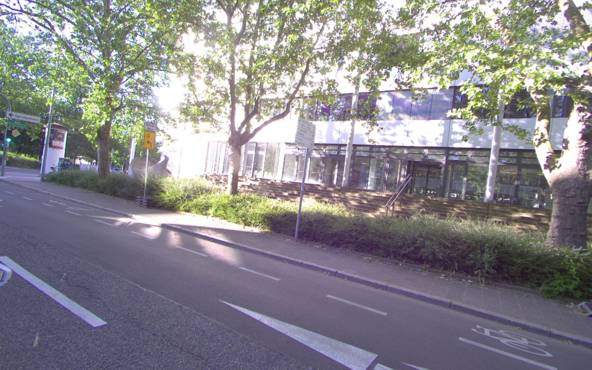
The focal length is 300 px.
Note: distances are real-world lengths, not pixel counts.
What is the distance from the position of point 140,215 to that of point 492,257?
35.2 feet

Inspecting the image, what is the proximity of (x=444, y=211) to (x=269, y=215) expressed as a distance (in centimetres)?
868

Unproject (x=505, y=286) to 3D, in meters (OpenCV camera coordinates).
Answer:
(4.50, 1.93, 6.56)

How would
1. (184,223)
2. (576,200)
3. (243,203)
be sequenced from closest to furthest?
(576,200), (184,223), (243,203)

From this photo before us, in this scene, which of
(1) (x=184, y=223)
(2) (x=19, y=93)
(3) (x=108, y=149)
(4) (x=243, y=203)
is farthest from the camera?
(2) (x=19, y=93)

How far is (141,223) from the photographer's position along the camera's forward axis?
32.2 ft

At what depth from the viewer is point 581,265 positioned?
599cm

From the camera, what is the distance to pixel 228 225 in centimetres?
1080

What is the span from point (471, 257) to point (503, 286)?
829mm

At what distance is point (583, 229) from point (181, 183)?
12.5 meters

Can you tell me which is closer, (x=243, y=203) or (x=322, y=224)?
(x=322, y=224)

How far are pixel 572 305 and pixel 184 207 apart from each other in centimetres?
1192

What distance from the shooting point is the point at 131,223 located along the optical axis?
31.3 feet

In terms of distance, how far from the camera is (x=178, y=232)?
921 cm

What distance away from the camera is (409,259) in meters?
7.86

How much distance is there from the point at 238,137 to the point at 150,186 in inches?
198

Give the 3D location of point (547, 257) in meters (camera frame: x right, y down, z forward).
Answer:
(5.21, 1.29, 6.34)

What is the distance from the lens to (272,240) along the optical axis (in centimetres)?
925

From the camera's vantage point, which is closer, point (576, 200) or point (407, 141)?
point (576, 200)

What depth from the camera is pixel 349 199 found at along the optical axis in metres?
16.6

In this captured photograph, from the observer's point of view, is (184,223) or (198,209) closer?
(184,223)

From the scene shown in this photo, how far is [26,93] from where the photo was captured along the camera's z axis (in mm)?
39238

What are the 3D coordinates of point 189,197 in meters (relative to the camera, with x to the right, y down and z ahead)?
(-4.46, 0.16, 12.61)
